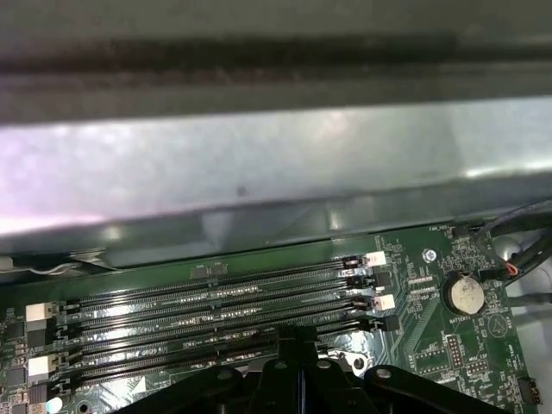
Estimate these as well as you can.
Estimate how far from the lens pixel 18,302 is.
[1] 23cm
[2] 15cm
Answer: 2
Camera-to-pixel 439,303 range?
[1] 44cm
[2] 12cm
[3] 18cm
[4] 28cm
Answer: 3
In this image, which is closer: pixel 144,257 or pixel 504,271?
[1] pixel 504,271
[2] pixel 144,257
Answer: 2
